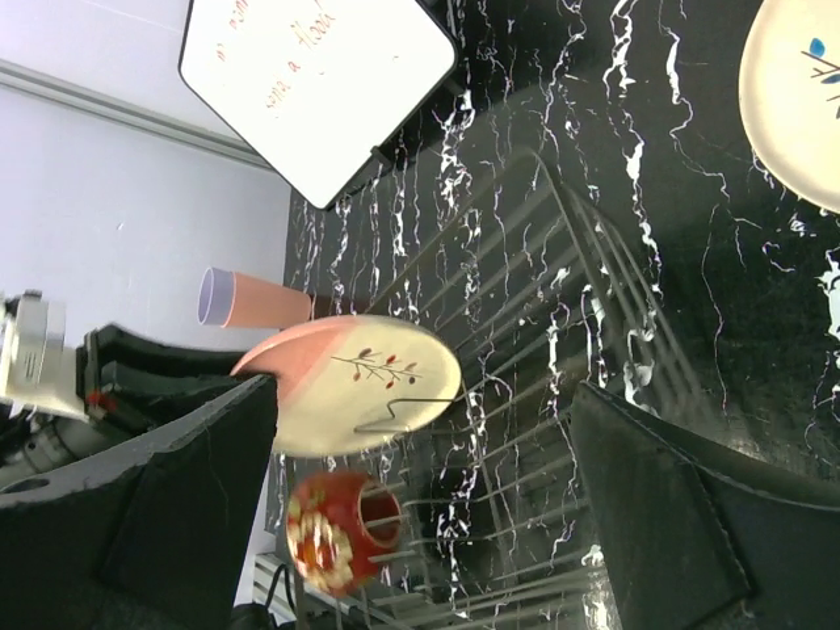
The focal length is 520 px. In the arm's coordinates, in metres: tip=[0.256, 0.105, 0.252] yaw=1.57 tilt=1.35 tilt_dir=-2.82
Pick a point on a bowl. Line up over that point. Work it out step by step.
Bowl: at (335, 532)
Going straight down, the gripper lands at: (772, 431)
Error right in the image ≈ -0.309 m
Error up in the image ≈ -0.064 m
Image right, in the arm's axes = (cos(yaw), sin(yaw)) = (cos(1.57), sin(1.57)) = (0.001, 1.000)
Image up, in the arm's axes = (-sin(yaw), cos(yaw)) = (-1.000, 0.001)
Move = error right · image right + error up · image up = -0.309 · (0.001, 1.000) + (-0.064) · (-1.000, 0.001) = (0.064, -0.309) m
Target = tip + move = (0.256, 0.105) + (0.064, -0.309) = (0.320, -0.204) m
Length of the move = √(0.064² + (-0.309)²) = 0.316 m
Lined up already (within 0.02 m)? 0.316 ≥ 0.02, so no
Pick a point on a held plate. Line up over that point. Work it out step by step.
Held plate: at (361, 381)
Going straight down, the gripper lands at: (772, 431)
Error right in the image ≈ -0.271 m
Error up in the image ≈ 0.061 m
Image right, in the arm's axes = (cos(yaw), sin(yaw)) = (cos(1.57), sin(1.57)) = (0.001, 1.000)
Image up, in the arm's axes = (-sin(yaw), cos(yaw)) = (-1.000, 0.001)
Move = error right · image right + error up · image up = -0.271 · (0.001, 1.000) + 0.061 · (-1.000, 0.001) = (-0.061, -0.271) m
Target = tip + move = (0.256, 0.105) + (-0.061, -0.271) = (0.195, -0.166) m
Length of the move = √((-0.061)² + (-0.271)²) = 0.278 m
Lined up already (within 0.02 m)? 0.278 ≥ 0.02, so no
